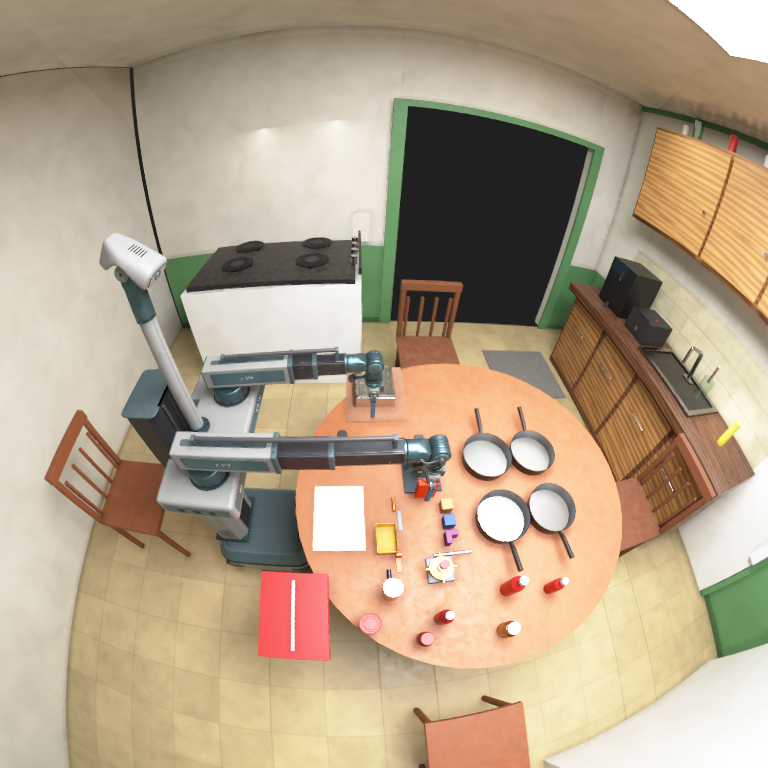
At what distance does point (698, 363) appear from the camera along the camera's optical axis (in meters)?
1.617

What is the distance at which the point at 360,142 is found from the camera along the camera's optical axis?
7.178 feet

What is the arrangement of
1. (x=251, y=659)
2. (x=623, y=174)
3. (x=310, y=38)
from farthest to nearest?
(x=623, y=174), (x=310, y=38), (x=251, y=659)

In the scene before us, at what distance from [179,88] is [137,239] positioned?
1408mm

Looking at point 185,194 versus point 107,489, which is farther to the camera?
point 185,194

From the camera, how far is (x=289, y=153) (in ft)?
7.192

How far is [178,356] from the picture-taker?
294.0cm

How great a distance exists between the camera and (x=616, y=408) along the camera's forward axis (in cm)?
220.1

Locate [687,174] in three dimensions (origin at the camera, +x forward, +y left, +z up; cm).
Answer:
(129.5, -215.3, 148.6)

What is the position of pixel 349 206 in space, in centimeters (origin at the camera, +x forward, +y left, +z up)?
(259.6, 30.0, 154.4)

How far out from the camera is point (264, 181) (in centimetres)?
233.8

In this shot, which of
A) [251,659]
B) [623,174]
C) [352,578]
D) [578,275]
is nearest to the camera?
[352,578]

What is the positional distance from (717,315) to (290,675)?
3.719m

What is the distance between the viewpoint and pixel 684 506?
49.79 inches

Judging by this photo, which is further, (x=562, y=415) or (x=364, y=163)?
(x=364, y=163)

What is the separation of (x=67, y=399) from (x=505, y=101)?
4.015 m

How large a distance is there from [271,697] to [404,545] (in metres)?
1.259

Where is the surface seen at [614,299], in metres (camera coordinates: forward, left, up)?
(2.272, -1.946, 0.713)

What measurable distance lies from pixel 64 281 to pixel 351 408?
2163 mm

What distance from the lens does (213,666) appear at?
3.939 feet

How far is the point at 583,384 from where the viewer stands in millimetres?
2632

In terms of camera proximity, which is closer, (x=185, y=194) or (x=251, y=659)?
(x=251, y=659)

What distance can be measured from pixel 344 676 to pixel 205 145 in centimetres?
386.5
